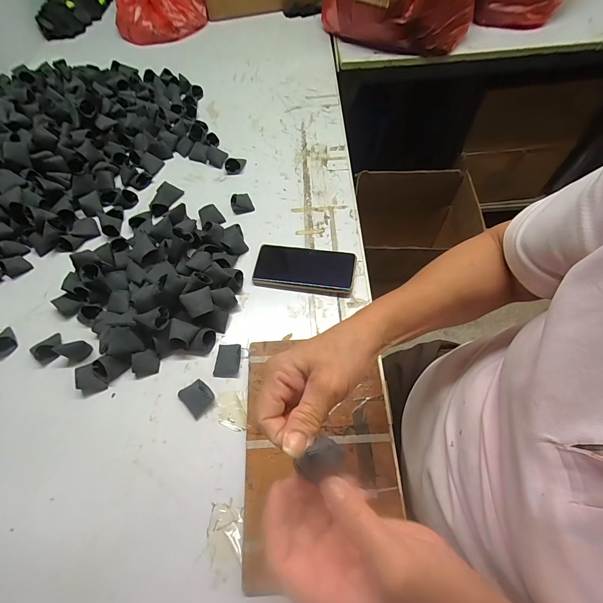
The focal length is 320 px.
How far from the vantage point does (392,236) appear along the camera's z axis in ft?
4.432

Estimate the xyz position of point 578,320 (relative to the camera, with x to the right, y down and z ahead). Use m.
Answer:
(0.179, 0.012, 0.206)

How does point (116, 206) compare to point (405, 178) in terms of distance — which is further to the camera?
point (405, 178)

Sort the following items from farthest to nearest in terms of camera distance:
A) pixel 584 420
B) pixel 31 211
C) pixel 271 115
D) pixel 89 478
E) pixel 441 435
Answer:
pixel 271 115 > pixel 31 211 > pixel 89 478 > pixel 441 435 > pixel 584 420

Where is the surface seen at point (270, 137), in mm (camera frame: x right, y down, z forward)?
(-69, -364, 709)

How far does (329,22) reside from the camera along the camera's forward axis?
858mm

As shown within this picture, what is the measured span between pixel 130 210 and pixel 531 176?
1372 millimetres

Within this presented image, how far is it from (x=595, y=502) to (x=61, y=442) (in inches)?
21.61

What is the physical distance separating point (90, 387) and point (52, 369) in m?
0.078

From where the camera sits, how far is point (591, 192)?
0.228m

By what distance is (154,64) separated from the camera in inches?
32.21

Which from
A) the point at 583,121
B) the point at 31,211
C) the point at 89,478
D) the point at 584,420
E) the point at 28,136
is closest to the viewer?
the point at 584,420

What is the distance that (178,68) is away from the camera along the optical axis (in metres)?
0.813

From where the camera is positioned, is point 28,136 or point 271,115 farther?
point 271,115

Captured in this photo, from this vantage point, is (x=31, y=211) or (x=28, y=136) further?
(x=28, y=136)

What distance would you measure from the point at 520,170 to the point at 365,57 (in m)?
0.761

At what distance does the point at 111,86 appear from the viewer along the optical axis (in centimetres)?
74.7

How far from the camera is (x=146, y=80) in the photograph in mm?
813

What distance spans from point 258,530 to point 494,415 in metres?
0.279

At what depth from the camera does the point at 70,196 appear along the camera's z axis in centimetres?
60.0

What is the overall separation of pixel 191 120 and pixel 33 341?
55.0cm

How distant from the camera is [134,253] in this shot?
0.513 metres

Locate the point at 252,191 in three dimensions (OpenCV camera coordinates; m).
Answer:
(-0.096, -0.216, 0.624)
